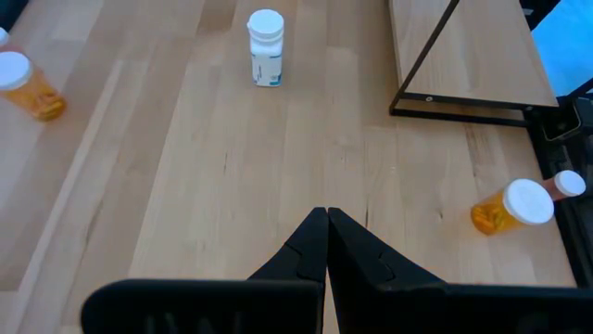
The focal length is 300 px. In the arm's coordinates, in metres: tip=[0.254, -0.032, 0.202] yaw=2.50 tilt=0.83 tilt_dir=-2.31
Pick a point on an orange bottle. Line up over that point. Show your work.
Orange bottle: at (25, 87)
Spot straight below the gripper: (289, 288)
Gap right in the picture ~ -0.278 m
Gap up in the picture ~ 0.184 m
Picture right, in the arm's axes = (cos(yaw), sin(yaw)) = (cos(2.50), sin(2.50)) = (-0.801, 0.598)
Picture up, in the arm's axes = (-sin(yaw), cos(yaw)) = (-0.598, -0.801)
Move = gap right * picture right + gap up * picture up = -0.278 * (-0.801, 0.598) + 0.184 * (-0.598, -0.801) = (0.113, -0.314) m
Target = tip + move = (0.254, -0.032) + (0.113, -0.314) = (0.367, -0.346) m
Length of the move = sqrt(0.113**2 + (-0.314)**2) = 0.334 m
Already lined up (within 0.02 m)? 0.334 >= 0.02, so no
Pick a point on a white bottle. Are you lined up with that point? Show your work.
White bottle: at (266, 21)
Spot straight below the gripper: (289, 288)
Gap right in the picture ~ -0.035 m
Gap up in the picture ~ 0.266 m
Picture right, in the arm's axes = (cos(yaw), sin(yaw)) = (cos(2.50), sin(2.50)) = (-0.801, 0.598)
Picture up, in the arm's axes = (-sin(yaw), cos(yaw)) = (-0.598, -0.801)
Move = gap right * picture right + gap up * picture up = -0.035 * (-0.801, 0.598) + 0.266 * (-0.598, -0.801) = (-0.131, -0.234) m
Target = tip + move = (0.254, -0.032) + (-0.131, -0.234) = (0.123, -0.266) m
Length of the move = sqrt((-0.131)**2 + (-0.234)**2) = 0.268 m
Lined up (within 0.02 m)? 0.268 >= 0.02, so no
